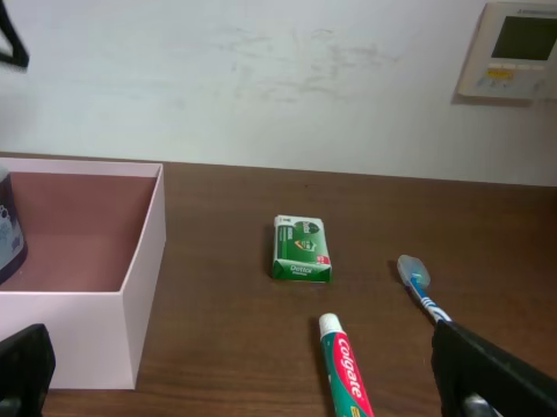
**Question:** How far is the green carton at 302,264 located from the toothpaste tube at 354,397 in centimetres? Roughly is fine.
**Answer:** 14 cm

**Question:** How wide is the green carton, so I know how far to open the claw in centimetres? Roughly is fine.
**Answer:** 5 cm

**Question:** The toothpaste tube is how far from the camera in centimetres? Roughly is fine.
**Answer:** 25 cm

